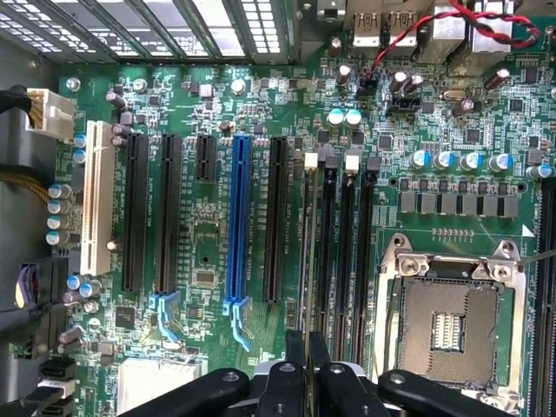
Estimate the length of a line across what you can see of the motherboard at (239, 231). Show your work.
Real size ≈ 27.4 cm
Edge pixels: (49, 232), (539, 231)
Apparent size = √((539 − 49)² + (232 − 231)²) = 490 px
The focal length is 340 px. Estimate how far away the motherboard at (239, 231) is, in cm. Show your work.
Distance from the camera = focal length × real size ÷ apparent size = 340 × 27.4 ÷ 490 = 19.0 cm
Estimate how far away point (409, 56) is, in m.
0.182
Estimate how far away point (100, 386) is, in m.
0.205
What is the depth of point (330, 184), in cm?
18.6
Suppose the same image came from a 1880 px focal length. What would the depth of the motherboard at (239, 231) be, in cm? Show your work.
Distance from the camera = focal length × real size ÷ apparent size = 1880 × 27.4 ÷ 490 = 105.1 cm
